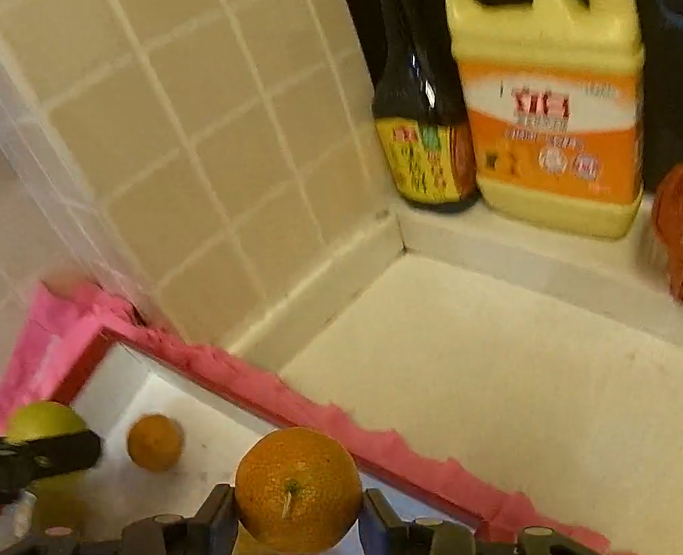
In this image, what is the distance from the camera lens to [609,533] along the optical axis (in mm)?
250

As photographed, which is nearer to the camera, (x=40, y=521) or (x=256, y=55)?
(x=40, y=521)

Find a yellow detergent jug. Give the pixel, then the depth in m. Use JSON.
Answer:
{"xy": [551, 96], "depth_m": 0.328}

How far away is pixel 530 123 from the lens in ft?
1.16

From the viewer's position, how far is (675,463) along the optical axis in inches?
10.64

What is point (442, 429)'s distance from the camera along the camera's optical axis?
346 mm

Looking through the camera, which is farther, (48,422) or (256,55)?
(256,55)

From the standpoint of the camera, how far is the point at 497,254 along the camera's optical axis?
43.4 cm

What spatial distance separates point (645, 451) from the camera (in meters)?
0.28

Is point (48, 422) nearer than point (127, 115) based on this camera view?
Yes

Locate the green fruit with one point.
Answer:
[45, 423]

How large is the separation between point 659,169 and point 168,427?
451mm

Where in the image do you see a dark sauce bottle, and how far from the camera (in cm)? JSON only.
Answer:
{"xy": [423, 102], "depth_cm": 40.2}

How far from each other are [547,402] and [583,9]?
0.945ft

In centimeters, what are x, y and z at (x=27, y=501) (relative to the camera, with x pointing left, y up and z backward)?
(22.0, -14.8, -27.5)

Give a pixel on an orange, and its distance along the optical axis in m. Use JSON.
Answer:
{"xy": [298, 491], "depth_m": 0.113}

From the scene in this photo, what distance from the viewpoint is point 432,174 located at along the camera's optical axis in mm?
438

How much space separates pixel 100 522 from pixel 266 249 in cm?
24.9

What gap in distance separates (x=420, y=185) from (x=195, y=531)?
40.4 centimetres

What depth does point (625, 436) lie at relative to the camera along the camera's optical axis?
0.30 m

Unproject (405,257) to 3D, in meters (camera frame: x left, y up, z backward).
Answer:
(-0.064, 0.021, -0.508)
